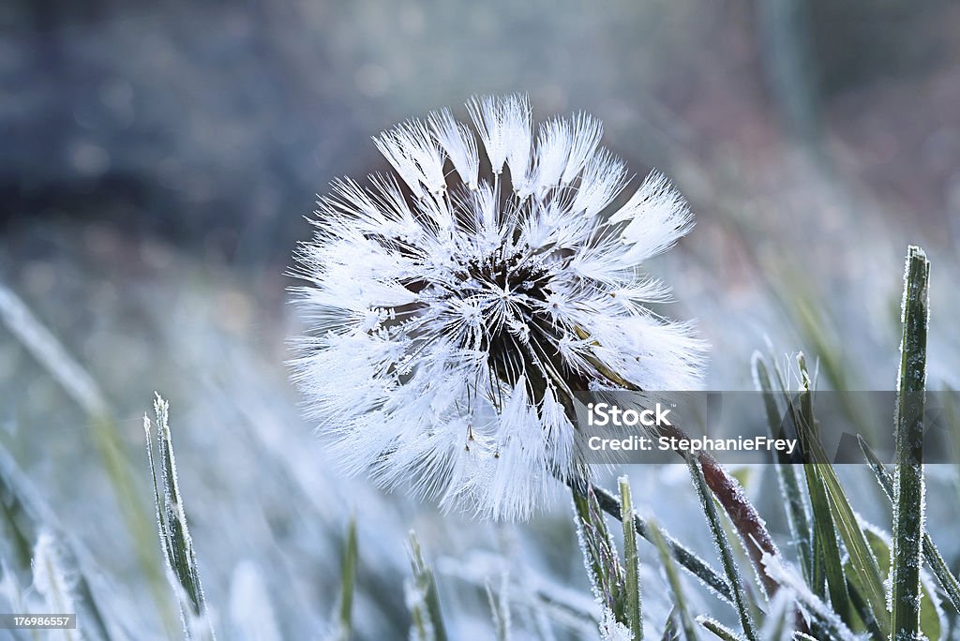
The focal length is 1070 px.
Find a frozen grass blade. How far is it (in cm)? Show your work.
Location: (822, 515)
Endpoints: (799, 354), (843, 618)
Size in the image = sqrt((843 - 799)^2 + (618 - 354)^2) = 268 px
Real size ≈ 2.6 cm
Depth = focal length * real size / size in the image = 1070 * 2.6 / 268 = 10.4 cm
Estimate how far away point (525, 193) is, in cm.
10.7
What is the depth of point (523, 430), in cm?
9.8
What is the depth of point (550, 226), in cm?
10.5
